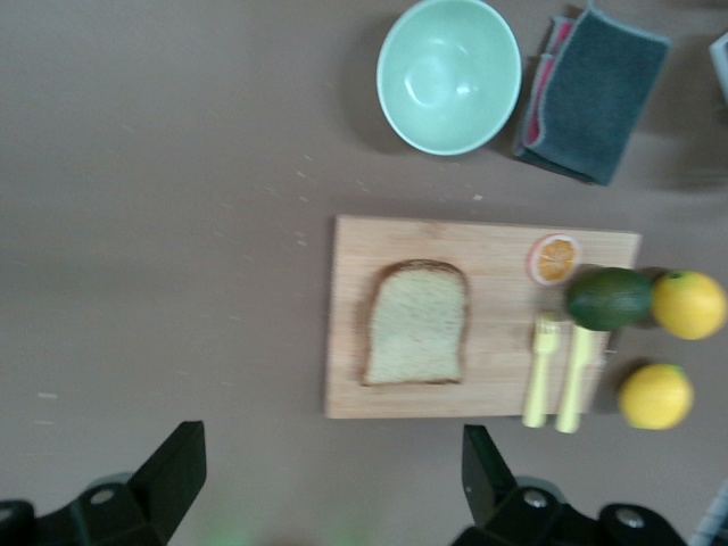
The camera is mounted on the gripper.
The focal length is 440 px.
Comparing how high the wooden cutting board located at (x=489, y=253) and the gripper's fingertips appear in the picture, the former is higher.
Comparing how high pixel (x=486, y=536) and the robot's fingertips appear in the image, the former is lower.
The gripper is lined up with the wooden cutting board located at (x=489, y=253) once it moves 142 millimeters to the right and 48 millimeters up.
